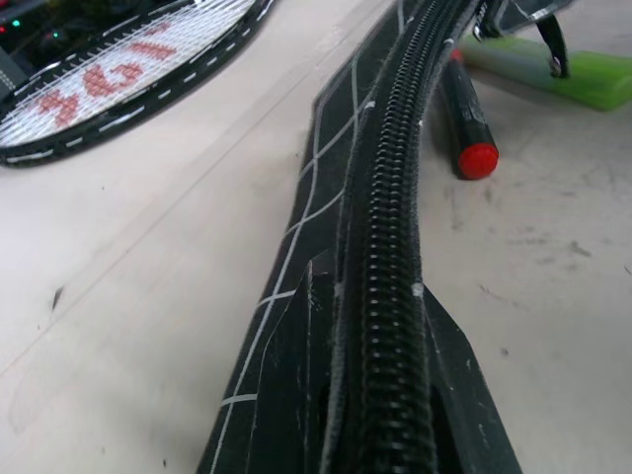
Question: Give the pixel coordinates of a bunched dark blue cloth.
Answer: I'd need a view that shows the bunched dark blue cloth, and this one doesn't.

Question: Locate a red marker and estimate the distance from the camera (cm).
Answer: 469,122, 18.6 centimetres

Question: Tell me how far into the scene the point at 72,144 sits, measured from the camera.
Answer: about 32.4 centimetres

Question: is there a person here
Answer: no

